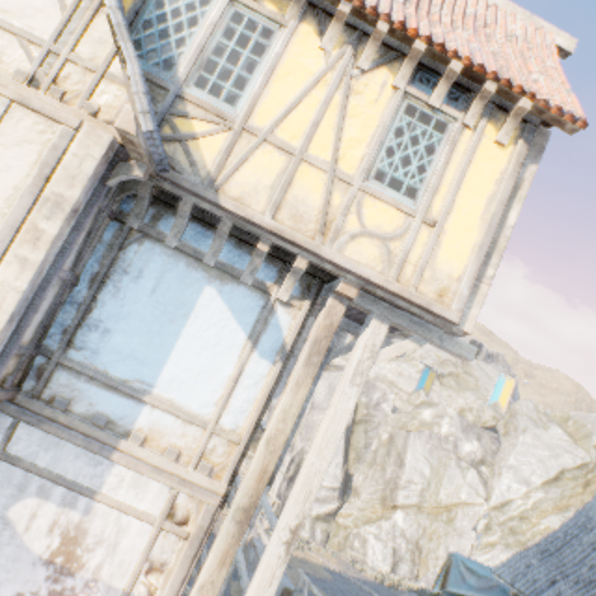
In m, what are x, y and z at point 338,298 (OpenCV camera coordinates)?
(0.52, -0.01, 7.49)

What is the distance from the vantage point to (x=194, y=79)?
277 inches

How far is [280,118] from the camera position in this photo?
7119 millimetres

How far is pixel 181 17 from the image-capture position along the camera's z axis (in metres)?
7.06

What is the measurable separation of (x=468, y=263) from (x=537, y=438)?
3550 centimetres

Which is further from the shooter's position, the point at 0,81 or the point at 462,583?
the point at 462,583

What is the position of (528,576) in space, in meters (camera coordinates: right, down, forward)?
(5.68, 6.80, 14.98)

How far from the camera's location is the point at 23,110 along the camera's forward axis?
622 cm

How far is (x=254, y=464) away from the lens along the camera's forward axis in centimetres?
717

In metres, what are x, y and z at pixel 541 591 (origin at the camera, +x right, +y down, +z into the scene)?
(5.76, 6.87, 14.39)

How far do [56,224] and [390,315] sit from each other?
4049 millimetres

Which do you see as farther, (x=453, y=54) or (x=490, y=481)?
(x=490, y=481)

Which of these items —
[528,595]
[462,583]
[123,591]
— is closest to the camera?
[123,591]

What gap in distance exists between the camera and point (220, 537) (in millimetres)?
7049

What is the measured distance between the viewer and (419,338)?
7673 mm

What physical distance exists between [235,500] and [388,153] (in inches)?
180

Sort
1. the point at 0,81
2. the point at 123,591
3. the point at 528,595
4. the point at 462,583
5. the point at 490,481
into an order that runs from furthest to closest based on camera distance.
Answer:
1. the point at 490,481
2. the point at 462,583
3. the point at 528,595
4. the point at 123,591
5. the point at 0,81

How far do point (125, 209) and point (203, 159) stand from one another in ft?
3.99

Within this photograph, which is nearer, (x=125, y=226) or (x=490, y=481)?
(x=125, y=226)

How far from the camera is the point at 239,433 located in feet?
24.2

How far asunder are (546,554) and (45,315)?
14185 mm

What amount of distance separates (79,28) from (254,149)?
7.68 feet

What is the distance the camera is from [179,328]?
7.35 meters
